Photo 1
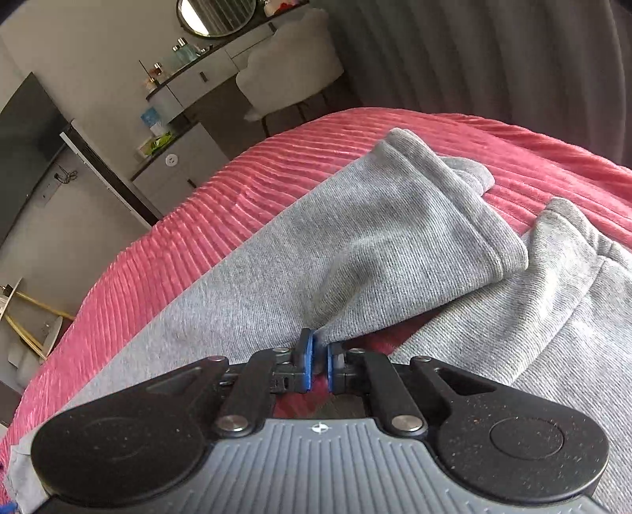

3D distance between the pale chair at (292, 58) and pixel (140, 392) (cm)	114.7
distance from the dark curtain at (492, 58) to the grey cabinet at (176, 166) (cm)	124.9
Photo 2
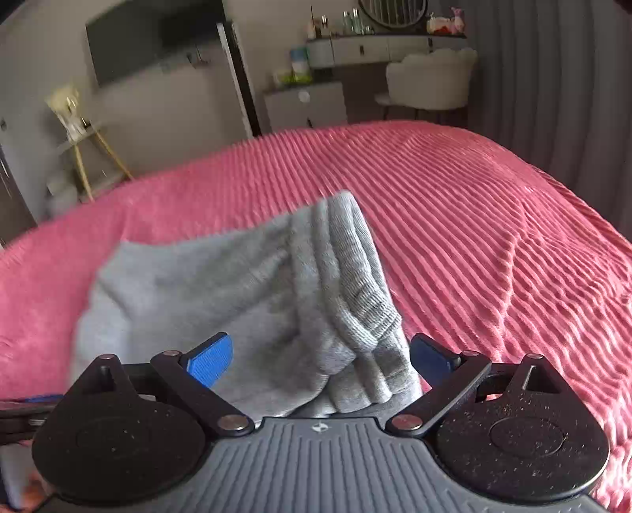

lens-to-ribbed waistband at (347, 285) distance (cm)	18.0
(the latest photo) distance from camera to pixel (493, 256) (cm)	27.5
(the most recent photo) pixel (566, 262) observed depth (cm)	24.6
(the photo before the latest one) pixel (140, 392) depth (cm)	6.2
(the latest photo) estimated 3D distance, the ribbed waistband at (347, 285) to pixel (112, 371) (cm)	13.8
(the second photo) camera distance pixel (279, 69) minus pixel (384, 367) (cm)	127.3
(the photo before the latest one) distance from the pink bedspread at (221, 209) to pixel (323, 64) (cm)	96.7
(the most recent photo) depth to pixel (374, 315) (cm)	17.1
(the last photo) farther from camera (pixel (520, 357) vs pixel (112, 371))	pixel (520, 357)
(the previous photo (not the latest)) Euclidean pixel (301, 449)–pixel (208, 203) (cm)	34.9
